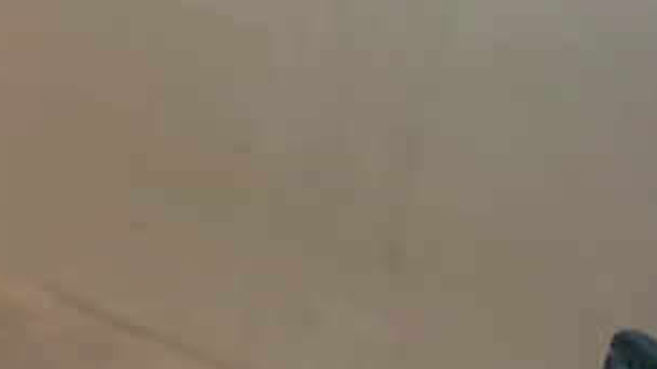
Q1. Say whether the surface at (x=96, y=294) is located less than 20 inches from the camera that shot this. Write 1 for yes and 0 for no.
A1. 0

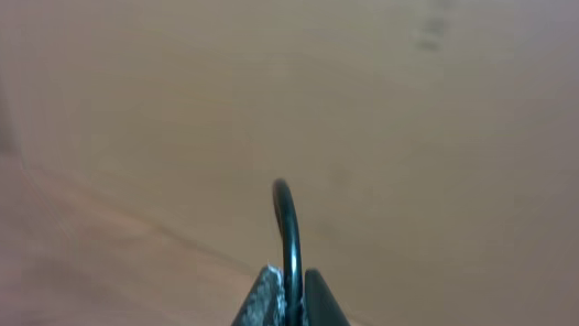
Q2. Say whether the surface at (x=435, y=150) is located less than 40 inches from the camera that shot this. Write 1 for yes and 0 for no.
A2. 1

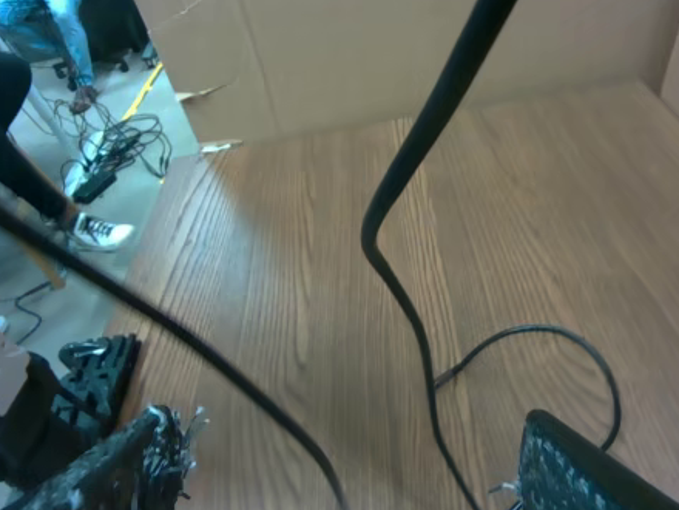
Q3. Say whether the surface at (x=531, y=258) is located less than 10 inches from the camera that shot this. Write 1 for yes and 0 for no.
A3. 0

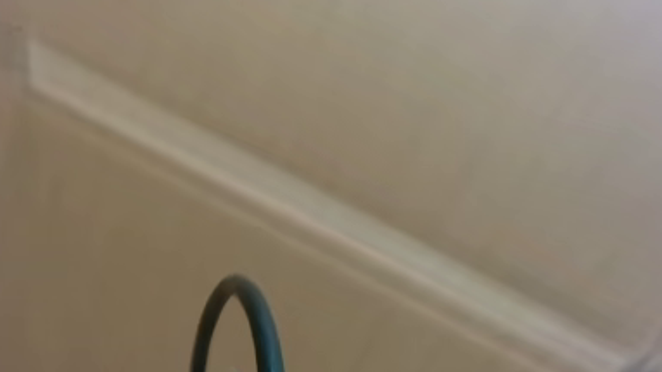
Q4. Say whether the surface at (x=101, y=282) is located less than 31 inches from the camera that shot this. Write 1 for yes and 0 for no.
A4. 1

